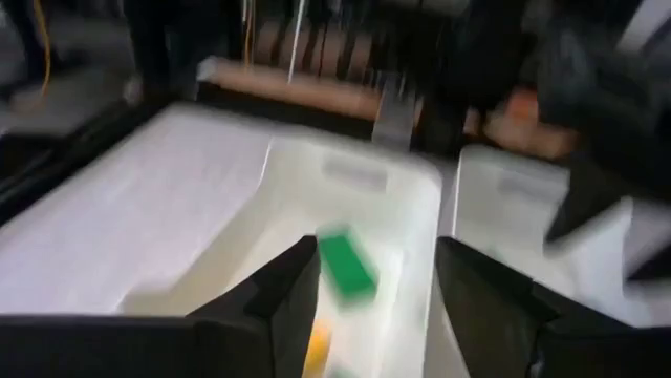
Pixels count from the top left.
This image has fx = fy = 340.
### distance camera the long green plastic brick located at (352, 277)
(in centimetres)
26.2 centimetres.

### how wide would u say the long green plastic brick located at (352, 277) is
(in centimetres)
3.0 centimetres.

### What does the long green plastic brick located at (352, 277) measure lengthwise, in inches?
2.3 inches.

